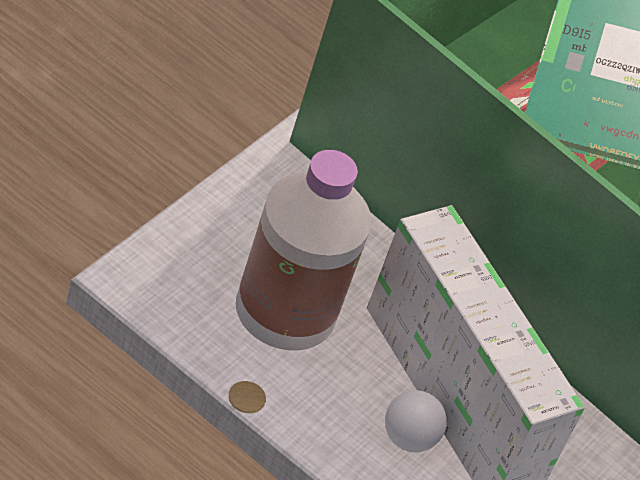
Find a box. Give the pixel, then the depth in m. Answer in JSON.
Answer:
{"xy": [472, 350], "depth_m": 1.449}

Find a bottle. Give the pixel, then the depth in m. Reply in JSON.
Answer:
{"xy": [304, 254], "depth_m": 1.450}

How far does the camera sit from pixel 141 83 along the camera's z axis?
9.348 ft

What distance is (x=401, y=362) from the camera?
1.536 m

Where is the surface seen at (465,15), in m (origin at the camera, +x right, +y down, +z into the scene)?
(0.109, -0.168, 1.727)

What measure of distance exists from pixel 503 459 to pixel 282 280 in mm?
181

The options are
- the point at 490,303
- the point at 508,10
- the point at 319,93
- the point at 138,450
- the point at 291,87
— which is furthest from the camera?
the point at 291,87

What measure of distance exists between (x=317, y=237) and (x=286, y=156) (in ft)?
0.652

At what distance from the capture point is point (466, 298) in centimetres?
145.8

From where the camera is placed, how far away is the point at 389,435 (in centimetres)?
147.9

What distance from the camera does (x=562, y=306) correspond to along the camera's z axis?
5.006 ft

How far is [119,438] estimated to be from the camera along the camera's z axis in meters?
2.506

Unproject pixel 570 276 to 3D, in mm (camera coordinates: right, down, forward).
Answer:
(164, 24, 1506)

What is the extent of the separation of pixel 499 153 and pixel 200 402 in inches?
9.96

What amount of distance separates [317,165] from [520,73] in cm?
28.3

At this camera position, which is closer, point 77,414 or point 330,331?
point 330,331

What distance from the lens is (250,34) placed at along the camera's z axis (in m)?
2.946

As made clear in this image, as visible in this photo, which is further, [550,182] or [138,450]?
[138,450]

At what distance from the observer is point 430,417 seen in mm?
1467
